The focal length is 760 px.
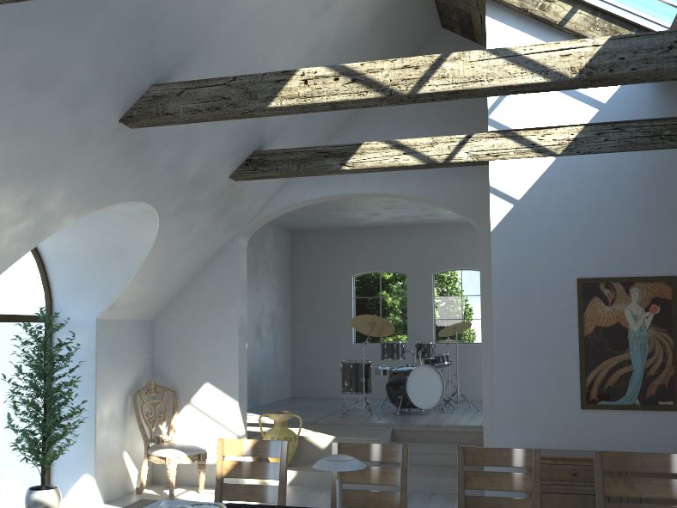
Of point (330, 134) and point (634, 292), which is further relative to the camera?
point (330, 134)

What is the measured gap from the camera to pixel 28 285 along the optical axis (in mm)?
7151

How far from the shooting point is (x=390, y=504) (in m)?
4.42

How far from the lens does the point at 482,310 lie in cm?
762

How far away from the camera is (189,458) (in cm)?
765

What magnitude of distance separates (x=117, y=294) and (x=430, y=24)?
4082 mm

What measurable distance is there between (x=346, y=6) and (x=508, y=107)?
1.57 meters

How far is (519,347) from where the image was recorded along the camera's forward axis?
6.27m

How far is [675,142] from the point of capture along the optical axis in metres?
6.15

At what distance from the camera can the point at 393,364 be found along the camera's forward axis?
12949 millimetres

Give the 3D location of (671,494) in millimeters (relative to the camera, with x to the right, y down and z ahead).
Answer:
(1777, 1286, 4090)

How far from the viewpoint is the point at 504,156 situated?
6.46m

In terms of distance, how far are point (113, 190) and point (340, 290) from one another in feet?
25.6

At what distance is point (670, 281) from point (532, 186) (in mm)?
1303

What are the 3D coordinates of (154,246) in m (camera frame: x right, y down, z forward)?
(-1.71, -0.07, 7.02)

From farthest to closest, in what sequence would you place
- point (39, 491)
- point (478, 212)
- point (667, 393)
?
1. point (478, 212)
2. point (39, 491)
3. point (667, 393)

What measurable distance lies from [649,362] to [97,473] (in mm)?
5065

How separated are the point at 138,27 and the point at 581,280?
3874 mm

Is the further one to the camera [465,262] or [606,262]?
[465,262]

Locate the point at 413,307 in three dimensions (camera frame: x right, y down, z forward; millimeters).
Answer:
(1273, 907, 12961)

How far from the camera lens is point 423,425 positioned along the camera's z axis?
9.41 meters

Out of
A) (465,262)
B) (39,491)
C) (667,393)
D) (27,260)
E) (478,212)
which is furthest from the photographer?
(465,262)

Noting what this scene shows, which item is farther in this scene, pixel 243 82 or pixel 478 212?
pixel 478 212
